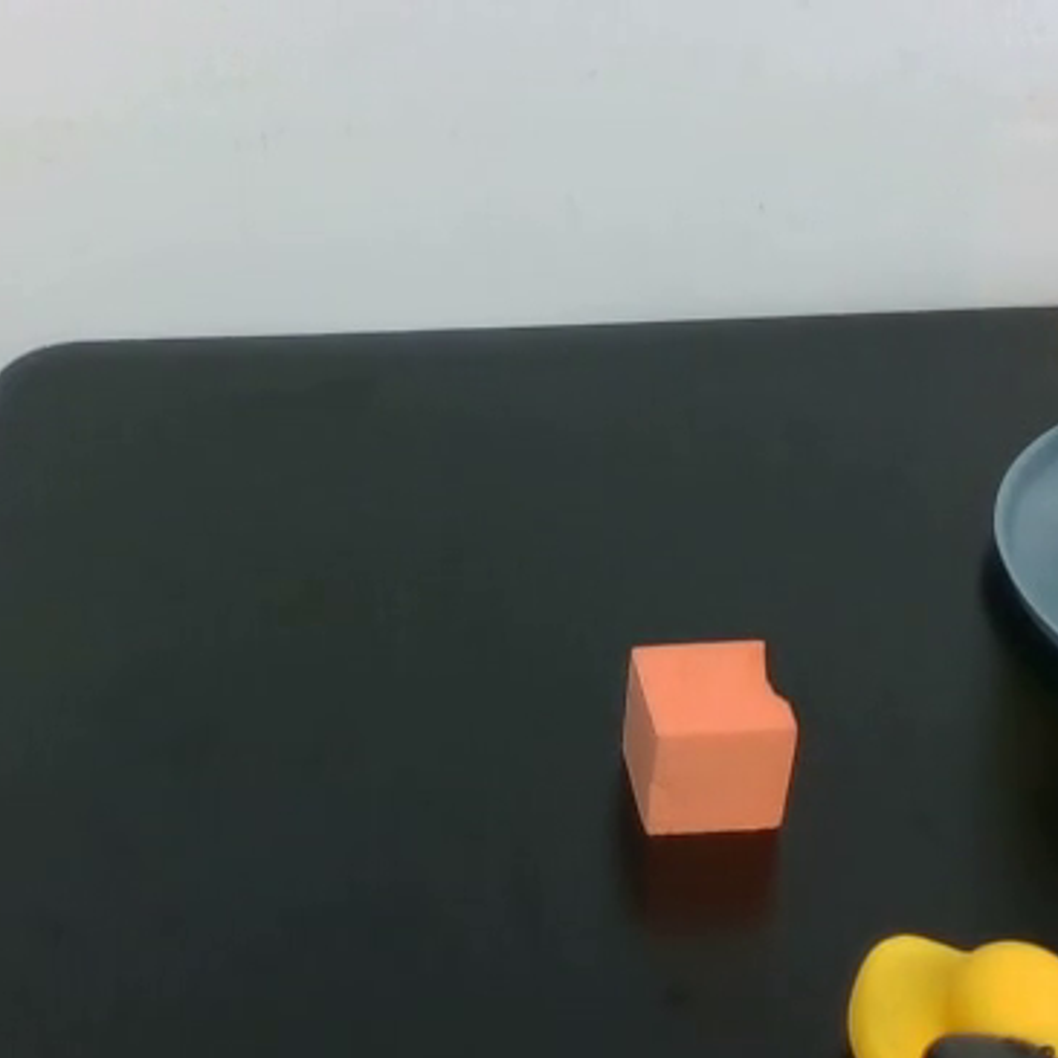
To place the orange cube located at column 708, row 737 at the yellow duck, which direction across the image would it travel, left or right?
Answer:
right
Image-space vertical direction needed to move the orange cube located at column 708, row 737 onto the yellow duck: up or down?
Answer:
down
Hey, can you tell me if the orange cube located at column 708, row 737 is narrower than 0.75 in? (yes/no)
Answer:
no
